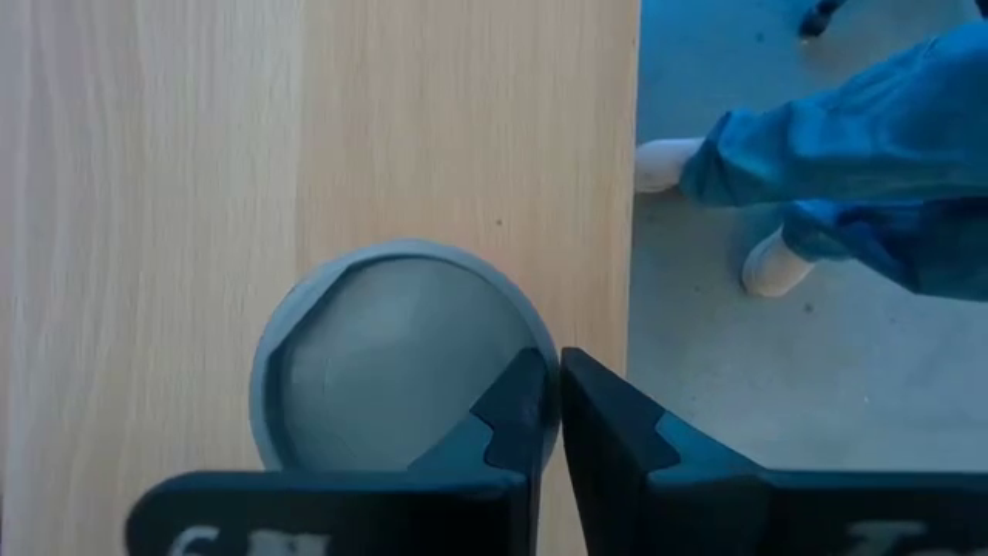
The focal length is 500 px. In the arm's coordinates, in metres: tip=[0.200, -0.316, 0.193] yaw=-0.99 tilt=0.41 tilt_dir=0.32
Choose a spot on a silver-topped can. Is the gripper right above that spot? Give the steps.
Silver-topped can: at (502, 334)
Spot straight below the gripper: (511, 348)
Error right in the image ≈ -0.009 m
Error up in the image ≈ 0.007 m
Image right, in the arm's axes = (cos(yaw), sin(yaw)) = (cos(-0.99), sin(-0.99)) = (0.549, -0.836)
Image up, in the arm's axes = (-sin(yaw), cos(yaw)) = (0.836, 0.549)
Move = error right × image right + error up × image up = -0.009 × (0.549, -0.836) + 0.007 × (0.836, 0.549) = (0.001, 0.011) m
Goal = tip + move = (0.200, -0.316) + (0.001, 0.011) = (0.201, -0.305) m
Length of the move = √(0.001² + 0.011²) = 0.011 m
Lined up (within 0.02 m)? 0.011 < 0.02, so yes
